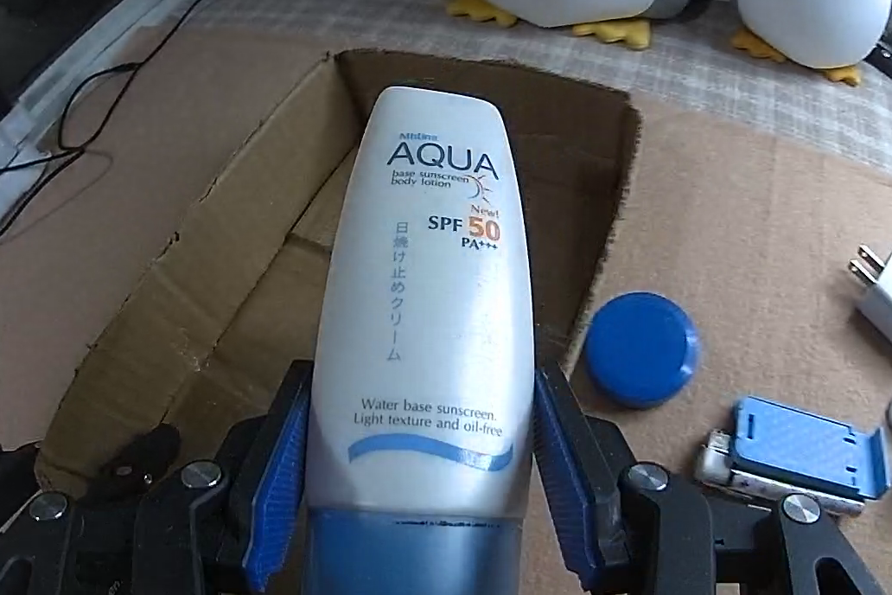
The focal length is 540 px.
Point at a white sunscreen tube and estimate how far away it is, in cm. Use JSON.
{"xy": [417, 457], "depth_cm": 8.9}
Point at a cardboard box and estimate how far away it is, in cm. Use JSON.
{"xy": [196, 351], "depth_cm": 24.0}
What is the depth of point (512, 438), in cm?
9.7
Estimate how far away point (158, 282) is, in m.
0.21
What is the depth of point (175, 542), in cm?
6.0
